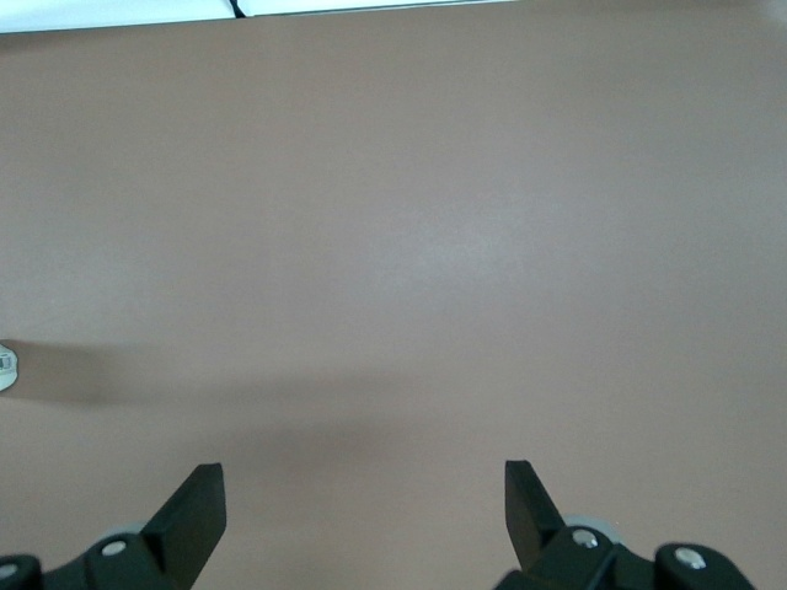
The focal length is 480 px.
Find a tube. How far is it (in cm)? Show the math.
Pixel: (6, 366)
Edge pixels: (9, 348), (9, 387)
Size in pixels = 387 − 348 = 39 px
Physical size ≈ 5.0 cm
Distance = focal length × physical size ÷ size in pixels = 480 × 5.0 ÷ 39 = 61.5 cm
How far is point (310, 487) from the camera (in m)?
0.618
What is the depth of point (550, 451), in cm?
61.9
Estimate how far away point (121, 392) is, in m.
0.619
